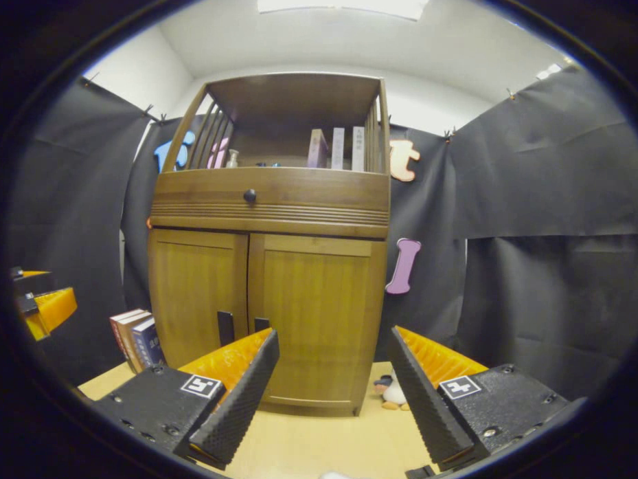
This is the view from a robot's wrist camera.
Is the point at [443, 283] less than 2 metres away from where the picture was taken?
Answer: Yes
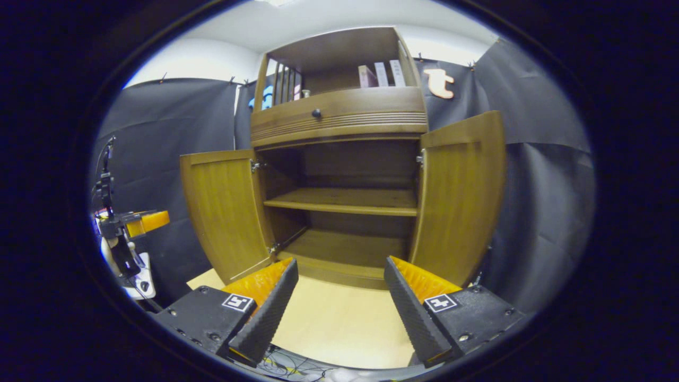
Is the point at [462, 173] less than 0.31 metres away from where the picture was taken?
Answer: Yes
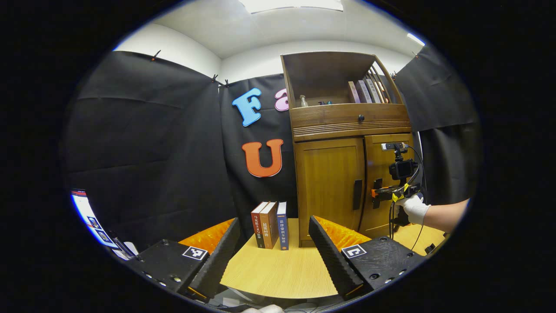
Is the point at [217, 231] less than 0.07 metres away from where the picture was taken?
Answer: No
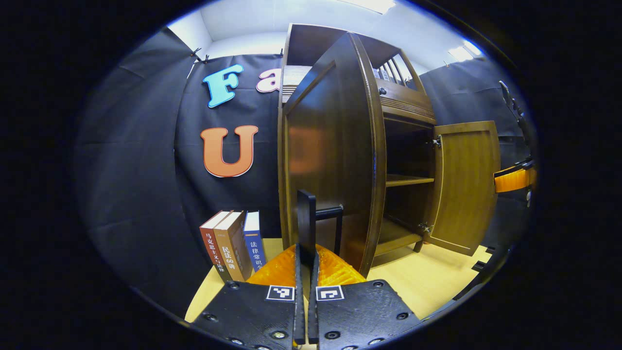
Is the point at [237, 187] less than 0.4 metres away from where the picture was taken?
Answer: No
